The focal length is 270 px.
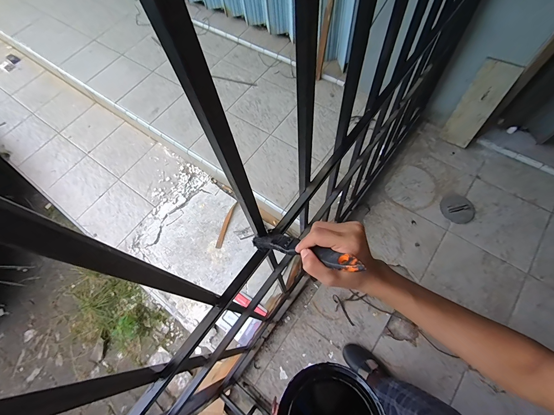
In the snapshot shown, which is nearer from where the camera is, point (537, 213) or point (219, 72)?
point (537, 213)

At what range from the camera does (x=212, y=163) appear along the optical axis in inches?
49.72

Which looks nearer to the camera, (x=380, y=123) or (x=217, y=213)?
(x=380, y=123)

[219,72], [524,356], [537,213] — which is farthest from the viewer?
[219,72]

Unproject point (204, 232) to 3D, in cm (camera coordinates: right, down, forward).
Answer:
(-33.6, 11.5, 124.6)

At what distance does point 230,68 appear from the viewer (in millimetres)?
1517

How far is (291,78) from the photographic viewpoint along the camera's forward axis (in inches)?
56.34

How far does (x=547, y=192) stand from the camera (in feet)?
3.510

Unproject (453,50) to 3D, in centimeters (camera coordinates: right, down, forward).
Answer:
(64.5, -57.5, 98.8)

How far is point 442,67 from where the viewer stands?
1.055m

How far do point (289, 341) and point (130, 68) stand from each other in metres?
1.701

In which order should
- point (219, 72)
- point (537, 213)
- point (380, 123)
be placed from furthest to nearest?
point (219, 72)
point (537, 213)
point (380, 123)

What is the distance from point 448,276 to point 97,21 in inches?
95.70

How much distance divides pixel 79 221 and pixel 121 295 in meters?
0.421

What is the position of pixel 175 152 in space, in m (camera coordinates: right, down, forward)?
(-0.547, -0.296, 1.456)

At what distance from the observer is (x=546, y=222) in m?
1.025

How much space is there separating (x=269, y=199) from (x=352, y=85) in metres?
0.822

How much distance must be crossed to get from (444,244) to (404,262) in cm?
17.3

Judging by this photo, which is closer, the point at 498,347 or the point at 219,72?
the point at 498,347

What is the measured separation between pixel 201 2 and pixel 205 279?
5.386 ft

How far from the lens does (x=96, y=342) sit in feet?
4.204

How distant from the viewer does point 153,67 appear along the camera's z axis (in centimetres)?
156.7

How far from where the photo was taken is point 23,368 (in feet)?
4.204
